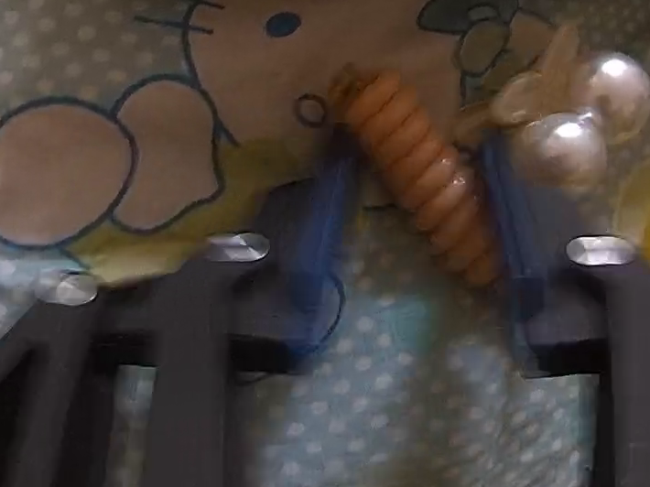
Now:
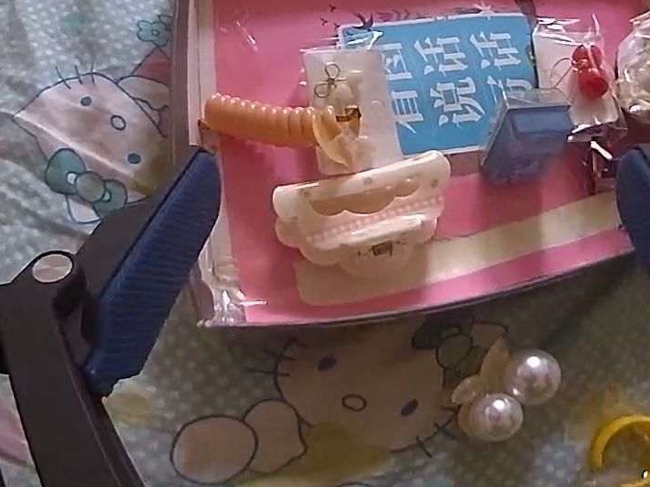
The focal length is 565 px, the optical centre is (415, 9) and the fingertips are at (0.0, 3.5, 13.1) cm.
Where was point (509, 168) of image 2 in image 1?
out of view
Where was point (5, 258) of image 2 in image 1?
out of view
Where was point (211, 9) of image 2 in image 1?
out of view
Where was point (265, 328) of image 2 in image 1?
out of view
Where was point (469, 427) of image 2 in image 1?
[520, 161]
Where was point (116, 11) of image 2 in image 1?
out of view
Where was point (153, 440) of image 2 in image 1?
out of view
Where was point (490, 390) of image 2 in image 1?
[549, 108]
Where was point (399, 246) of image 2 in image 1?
out of view
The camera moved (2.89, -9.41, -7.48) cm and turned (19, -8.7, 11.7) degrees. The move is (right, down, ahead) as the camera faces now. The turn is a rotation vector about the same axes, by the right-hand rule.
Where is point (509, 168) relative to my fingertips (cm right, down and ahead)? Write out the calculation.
Match in image 1: out of view, so can't triangulate
Depth ≈ 25.1 cm
Right of the camera ≈ 4.4 cm
Down from the camera ≈ 7.3 cm
Offset = (right, down, depth) − fingertips = (4.4, 7.3, 25.1) − (0.0, 3.5, 13.1) = (4.4, 3.8, 12.0) cm
Between the fingers? no
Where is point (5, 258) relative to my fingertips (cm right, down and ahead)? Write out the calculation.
Match in image 1: out of view, so can't triangulate
Depth ≈ 18.0 cm
Right of the camera ≈ -17.8 cm
Down from the camera ≈ 10.9 cm
Offset = (right, down, depth) − fingertips = (-17.8, 10.9, 18.0) − (0.0, 3.5, 13.1) = (-17.8, 7.4, 4.9) cm
Between the fingers? no
